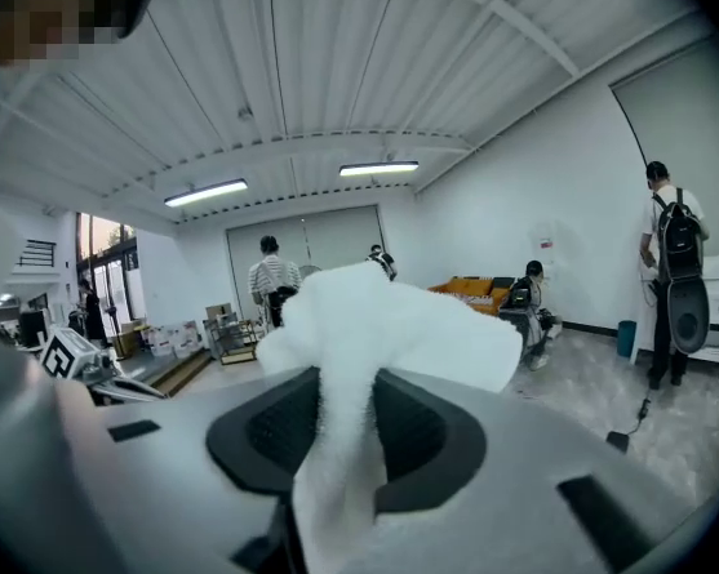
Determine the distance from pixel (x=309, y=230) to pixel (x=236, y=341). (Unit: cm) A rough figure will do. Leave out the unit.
278
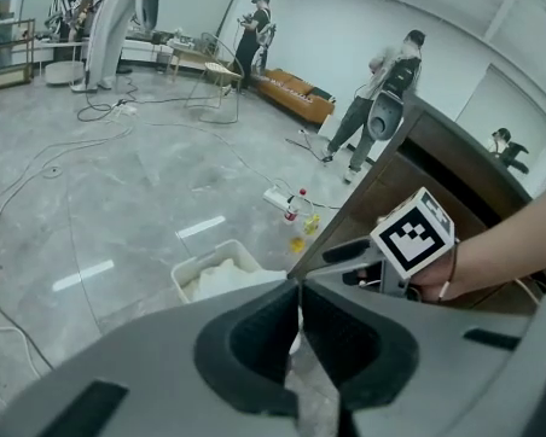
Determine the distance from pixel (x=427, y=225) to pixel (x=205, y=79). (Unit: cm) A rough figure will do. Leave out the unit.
382
